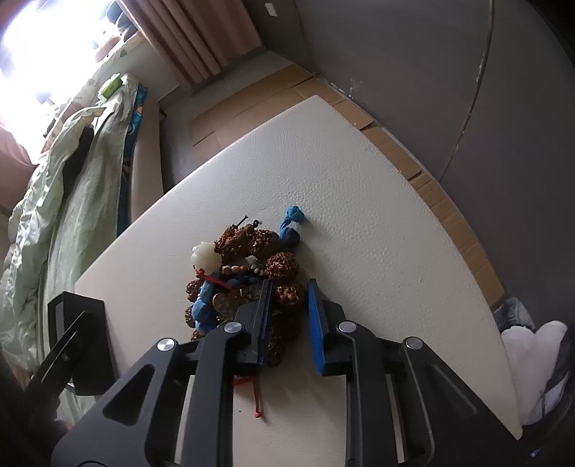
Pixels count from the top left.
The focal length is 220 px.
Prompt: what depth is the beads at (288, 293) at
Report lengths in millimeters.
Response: 114 millimeters

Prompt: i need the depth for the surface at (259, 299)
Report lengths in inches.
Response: 3.9 inches

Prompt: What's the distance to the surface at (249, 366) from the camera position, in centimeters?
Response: 6.5 centimeters

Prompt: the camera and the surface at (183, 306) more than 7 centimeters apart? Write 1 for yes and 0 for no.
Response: 1

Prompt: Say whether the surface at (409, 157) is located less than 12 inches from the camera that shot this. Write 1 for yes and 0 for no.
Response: 0

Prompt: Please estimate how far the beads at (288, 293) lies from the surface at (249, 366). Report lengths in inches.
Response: 2.1 inches

